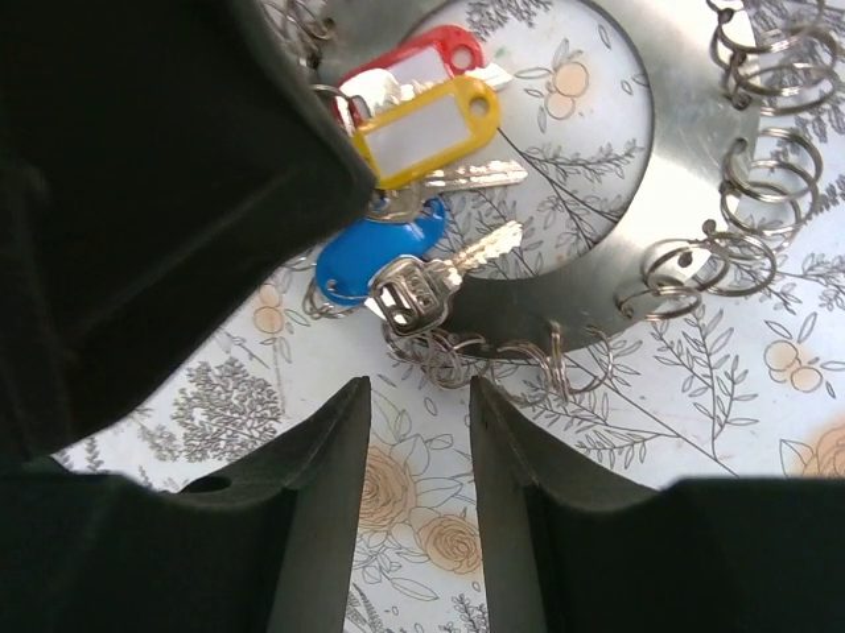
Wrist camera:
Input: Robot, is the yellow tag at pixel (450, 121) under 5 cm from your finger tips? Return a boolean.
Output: false
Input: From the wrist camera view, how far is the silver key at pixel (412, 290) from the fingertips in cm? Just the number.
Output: 3
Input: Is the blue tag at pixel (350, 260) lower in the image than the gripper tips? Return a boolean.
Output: false
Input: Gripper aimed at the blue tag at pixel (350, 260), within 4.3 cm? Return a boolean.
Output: true
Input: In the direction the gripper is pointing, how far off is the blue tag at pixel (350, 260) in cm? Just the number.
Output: 4
